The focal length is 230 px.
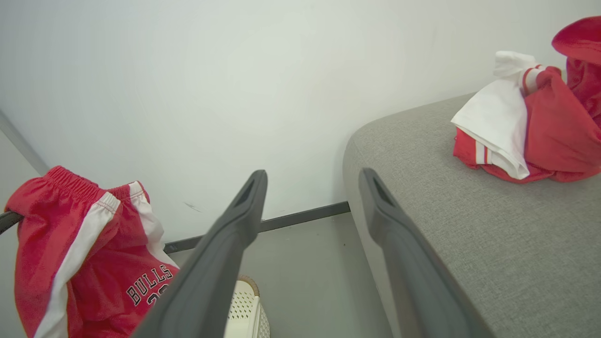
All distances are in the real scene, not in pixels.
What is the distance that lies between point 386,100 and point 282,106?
0.258 metres

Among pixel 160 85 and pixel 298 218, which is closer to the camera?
pixel 160 85

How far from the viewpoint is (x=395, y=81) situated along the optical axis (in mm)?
549

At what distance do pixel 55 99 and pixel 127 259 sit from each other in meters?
0.563

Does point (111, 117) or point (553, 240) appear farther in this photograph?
point (111, 117)

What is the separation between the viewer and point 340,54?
51.4 cm

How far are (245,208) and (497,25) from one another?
695 millimetres

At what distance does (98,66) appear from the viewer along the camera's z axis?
49.8cm

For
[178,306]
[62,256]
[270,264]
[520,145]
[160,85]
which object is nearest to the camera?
[178,306]

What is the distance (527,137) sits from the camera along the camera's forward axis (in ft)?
0.760

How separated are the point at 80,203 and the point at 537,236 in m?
0.414

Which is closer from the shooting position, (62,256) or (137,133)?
(62,256)

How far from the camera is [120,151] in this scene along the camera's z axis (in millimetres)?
612

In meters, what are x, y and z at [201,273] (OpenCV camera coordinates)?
(-0.027, 0.028, 0.062)

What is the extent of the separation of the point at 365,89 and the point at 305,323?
22.05 inches

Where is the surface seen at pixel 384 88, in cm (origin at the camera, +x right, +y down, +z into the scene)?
(20.1, -19.2, 55.6)

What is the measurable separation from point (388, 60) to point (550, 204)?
418 mm

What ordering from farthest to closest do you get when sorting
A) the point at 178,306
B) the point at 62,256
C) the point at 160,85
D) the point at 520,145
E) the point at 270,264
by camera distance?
the point at 270,264 > the point at 160,85 > the point at 520,145 > the point at 62,256 > the point at 178,306

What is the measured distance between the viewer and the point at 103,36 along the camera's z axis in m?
0.466

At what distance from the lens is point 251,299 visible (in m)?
0.484

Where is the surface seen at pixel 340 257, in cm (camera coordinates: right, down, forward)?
(11.0, 24.6, 64.1)

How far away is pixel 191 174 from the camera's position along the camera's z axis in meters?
0.660

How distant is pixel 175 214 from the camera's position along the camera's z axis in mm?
733
